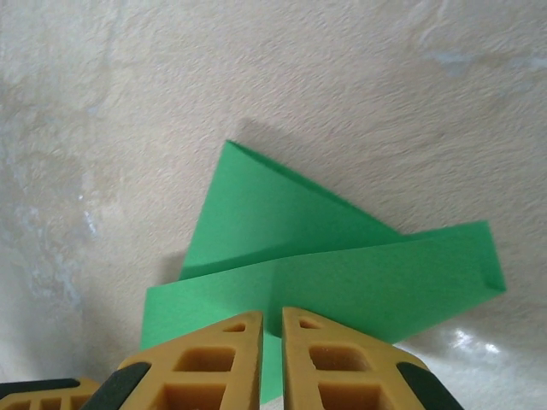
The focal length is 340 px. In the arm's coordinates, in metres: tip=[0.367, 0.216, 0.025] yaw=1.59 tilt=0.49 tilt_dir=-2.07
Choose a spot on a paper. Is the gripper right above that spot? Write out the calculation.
Paper: at (278, 243)
Where the gripper would land: (274, 323)
Offset right in the image ≈ -0.001 m
Offset up in the image ≈ 0.022 m
Image right, in the arm's axes = (cos(yaw), sin(yaw)) = (cos(1.59), sin(1.59)) = (-0.019, 1.000)
Image up, in the arm's axes = (-sin(yaw), cos(yaw)) = (-1.000, -0.019)
Move = offset right × image right + offset up × image up = -0.001 × (-0.019, 1.000) + 0.022 × (-1.000, -0.019) = (-0.022, -0.001) m
New position = tip + move = (0.367, 0.216) + (-0.022, -0.001) = (0.345, 0.215) m
Distance to move = √((-0.022)² + (-0.001)²) = 0.022 m
Lined up (within 0.02 m)? 0.022 ≥ 0.02, so no
